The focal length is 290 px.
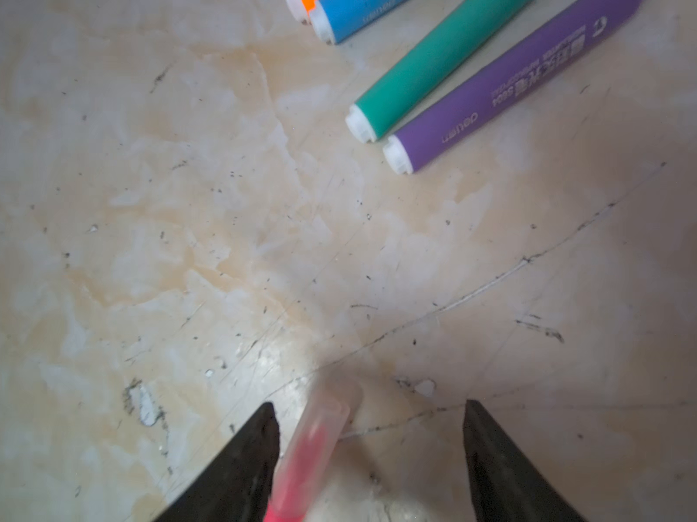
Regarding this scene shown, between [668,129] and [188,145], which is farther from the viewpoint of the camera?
[188,145]

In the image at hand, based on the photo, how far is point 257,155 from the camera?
0.434ft

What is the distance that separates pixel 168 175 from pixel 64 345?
89mm

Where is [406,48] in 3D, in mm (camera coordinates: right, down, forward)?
(25, -84, 120)

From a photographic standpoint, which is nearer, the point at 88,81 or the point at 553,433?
the point at 553,433

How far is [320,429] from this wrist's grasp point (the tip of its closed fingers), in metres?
0.024

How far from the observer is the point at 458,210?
10.8 centimetres

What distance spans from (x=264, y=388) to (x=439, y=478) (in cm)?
7.2

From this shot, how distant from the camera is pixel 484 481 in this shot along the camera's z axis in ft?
0.260

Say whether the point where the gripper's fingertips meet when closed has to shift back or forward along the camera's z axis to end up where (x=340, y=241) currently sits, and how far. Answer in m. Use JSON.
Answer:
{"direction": "forward", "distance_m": 0.023}

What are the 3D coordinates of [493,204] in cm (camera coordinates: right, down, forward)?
(5.4, -2.0, 10.5)

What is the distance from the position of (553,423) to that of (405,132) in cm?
10.5

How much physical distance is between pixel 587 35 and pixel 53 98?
25.3 centimetres

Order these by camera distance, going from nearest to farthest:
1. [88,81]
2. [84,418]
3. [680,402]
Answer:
1. [680,402]
2. [84,418]
3. [88,81]

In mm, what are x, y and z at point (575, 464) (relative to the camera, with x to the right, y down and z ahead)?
(74, 62, 90)

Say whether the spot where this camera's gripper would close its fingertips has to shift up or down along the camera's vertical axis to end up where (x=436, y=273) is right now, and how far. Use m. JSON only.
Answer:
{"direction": "up", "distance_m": 0.045}

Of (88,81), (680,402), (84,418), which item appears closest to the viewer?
(680,402)

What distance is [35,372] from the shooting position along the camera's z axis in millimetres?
151

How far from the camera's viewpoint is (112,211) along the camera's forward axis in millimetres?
149

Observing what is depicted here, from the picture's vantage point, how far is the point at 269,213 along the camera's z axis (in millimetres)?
128

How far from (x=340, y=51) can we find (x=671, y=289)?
0.150m

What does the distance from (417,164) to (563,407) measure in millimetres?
92

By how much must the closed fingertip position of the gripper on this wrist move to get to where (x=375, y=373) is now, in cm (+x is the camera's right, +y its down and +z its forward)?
(0.2, -1.0, 1.4)

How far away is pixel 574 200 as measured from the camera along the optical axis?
98mm

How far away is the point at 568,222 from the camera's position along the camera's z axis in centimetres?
9.8

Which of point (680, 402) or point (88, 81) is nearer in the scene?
point (680, 402)

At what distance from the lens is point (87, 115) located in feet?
0.527
